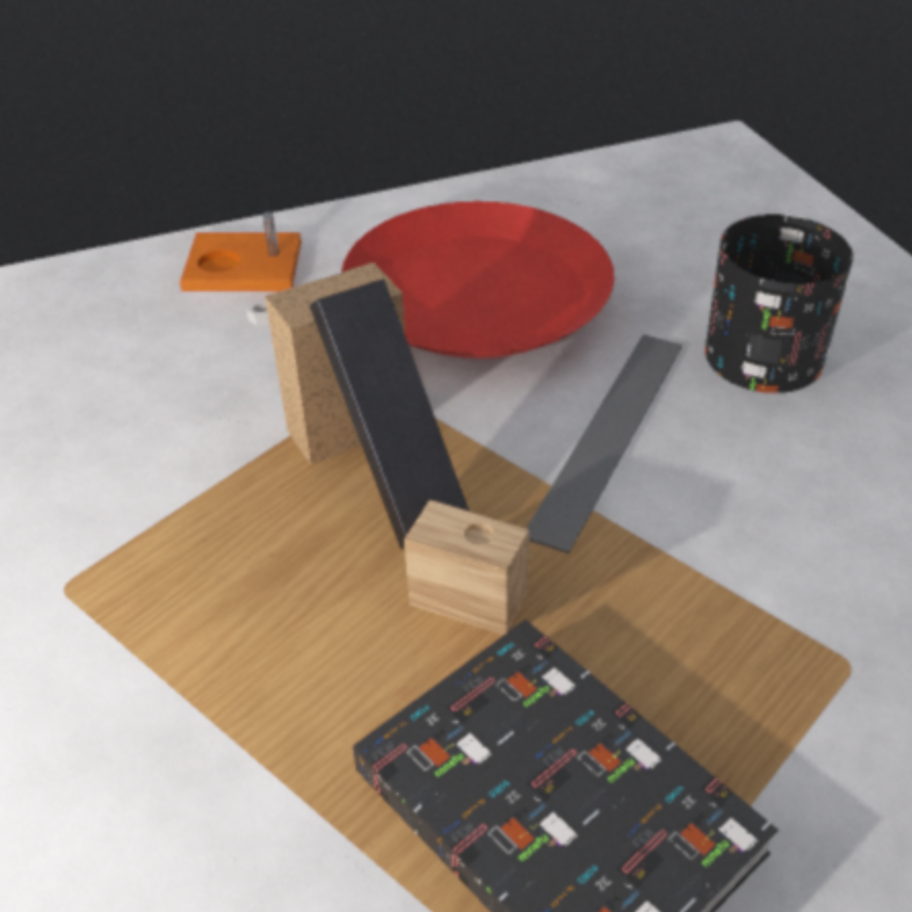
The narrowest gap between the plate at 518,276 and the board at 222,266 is 4.9 cm.
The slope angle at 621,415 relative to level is 0 deg.
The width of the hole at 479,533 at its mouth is 1.8 cm.
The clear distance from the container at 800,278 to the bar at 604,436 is 1.8 cm.
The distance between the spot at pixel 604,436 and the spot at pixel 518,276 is 20.7 cm.
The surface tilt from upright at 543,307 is 90 deg.
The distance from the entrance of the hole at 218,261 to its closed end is 0.7 cm.
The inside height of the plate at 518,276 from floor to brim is 2.2 cm.
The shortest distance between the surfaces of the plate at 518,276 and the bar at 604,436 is 3.9 cm.
